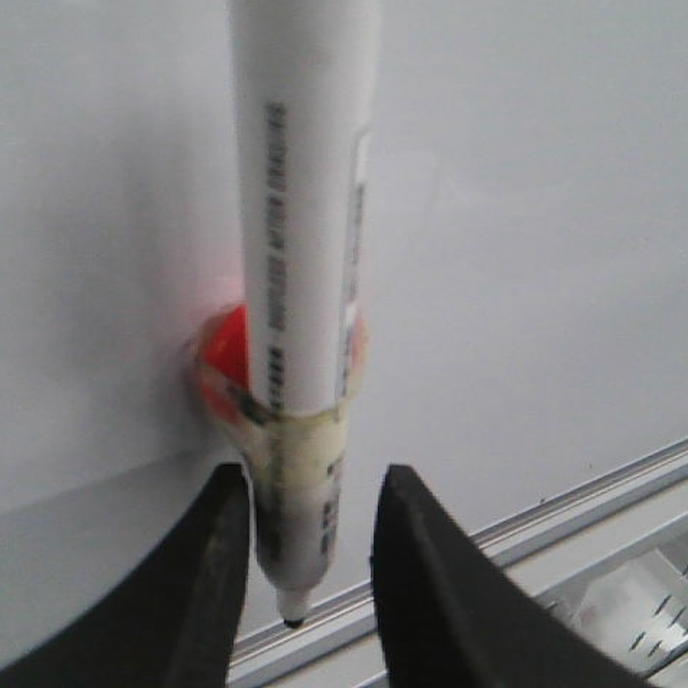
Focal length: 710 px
Prompt: On which side of the whiteboard at column 570, row 277 does the gripper appear in the picture, right or left?
1. right
2. left
Response: 2. left

Prompt: Is advancing the gripper 9 cm enough to take its fingertips past the whiteboard at column 570, row 277?
1. Yes
2. No
Response: 1. Yes

Prompt: I'm trying to figure out the layout here. Is the marker at column 305, row 49 on the left or the right of the whiteboard at column 570, row 277 in the photo?
1. left
2. right
Response: 1. left

